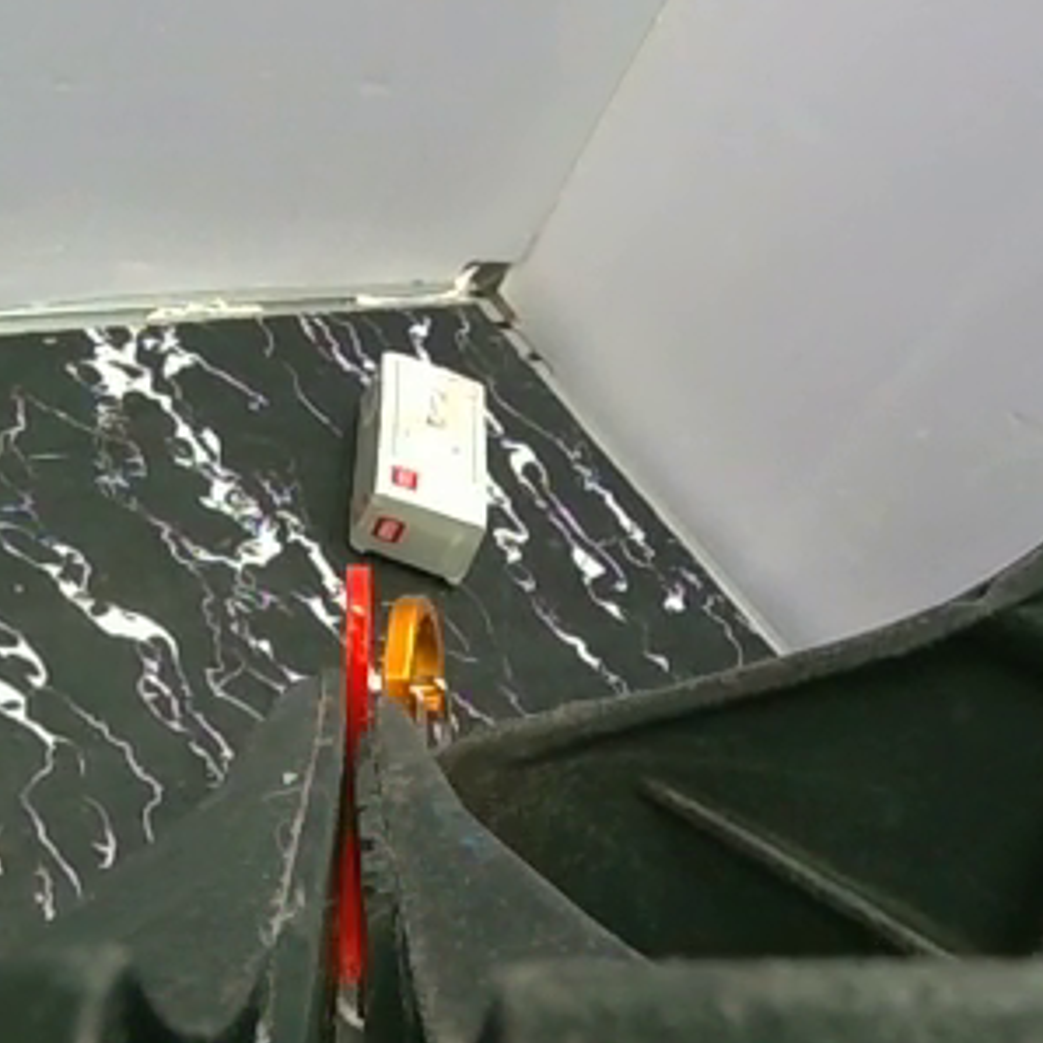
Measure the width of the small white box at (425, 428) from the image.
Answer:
0.060 meters
